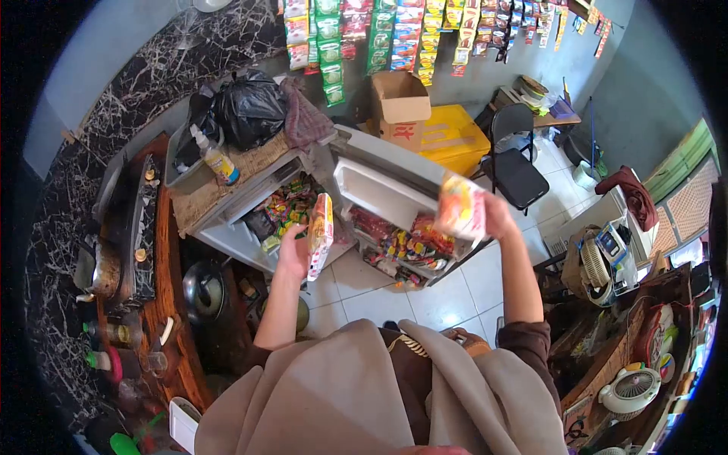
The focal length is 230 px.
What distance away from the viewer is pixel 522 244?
0.367 metres

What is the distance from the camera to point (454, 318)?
1.410m

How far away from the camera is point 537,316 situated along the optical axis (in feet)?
1.072

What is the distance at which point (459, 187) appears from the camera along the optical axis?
0.402 m

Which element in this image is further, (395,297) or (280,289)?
(395,297)

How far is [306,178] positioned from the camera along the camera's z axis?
3.683 feet

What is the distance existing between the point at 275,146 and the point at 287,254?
330 mm

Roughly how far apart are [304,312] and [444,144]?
131.9cm

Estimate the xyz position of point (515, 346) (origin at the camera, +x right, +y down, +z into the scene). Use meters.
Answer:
(0.247, 0.191, 0.307)

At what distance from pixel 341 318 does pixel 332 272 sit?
1.023ft

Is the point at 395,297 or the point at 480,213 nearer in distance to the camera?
the point at 480,213

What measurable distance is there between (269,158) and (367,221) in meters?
0.382

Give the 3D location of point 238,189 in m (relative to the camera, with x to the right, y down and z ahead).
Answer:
(-0.349, -0.120, 0.538)

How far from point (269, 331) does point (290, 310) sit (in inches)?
2.40

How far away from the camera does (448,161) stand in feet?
4.357

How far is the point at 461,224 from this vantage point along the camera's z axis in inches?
14.67

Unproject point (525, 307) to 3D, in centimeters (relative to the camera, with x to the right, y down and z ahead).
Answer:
(28.0, 13.3, 33.9)

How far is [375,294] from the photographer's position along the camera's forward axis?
4.970ft

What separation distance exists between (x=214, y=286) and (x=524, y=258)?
3.915 ft

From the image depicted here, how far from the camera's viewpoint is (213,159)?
17.13 inches
